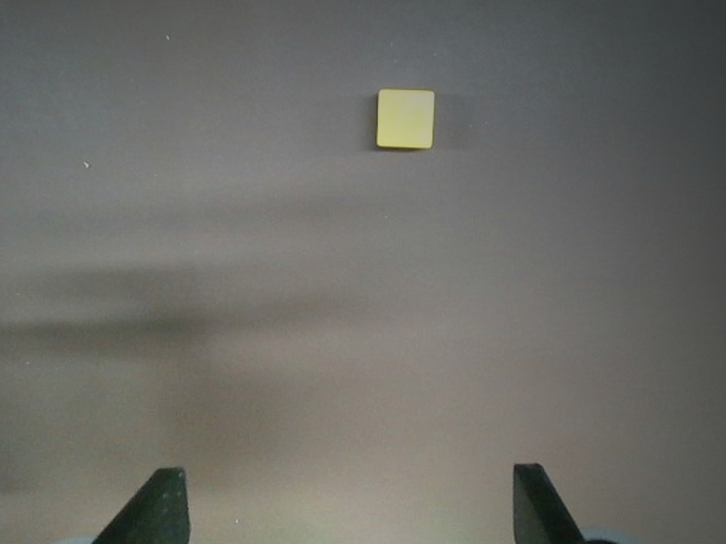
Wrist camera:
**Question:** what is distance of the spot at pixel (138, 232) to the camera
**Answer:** 0.579 meters

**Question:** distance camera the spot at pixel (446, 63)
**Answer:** 0.520 meters

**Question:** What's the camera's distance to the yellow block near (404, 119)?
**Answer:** 0.489 meters

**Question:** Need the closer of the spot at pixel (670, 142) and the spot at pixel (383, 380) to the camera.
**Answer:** the spot at pixel (670, 142)

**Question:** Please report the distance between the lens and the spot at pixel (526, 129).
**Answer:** 0.532 meters

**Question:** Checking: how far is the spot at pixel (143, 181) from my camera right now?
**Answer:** 0.565 meters

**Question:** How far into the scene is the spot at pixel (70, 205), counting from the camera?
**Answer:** 0.576 meters

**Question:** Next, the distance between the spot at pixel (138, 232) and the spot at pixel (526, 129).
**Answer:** 0.405 meters

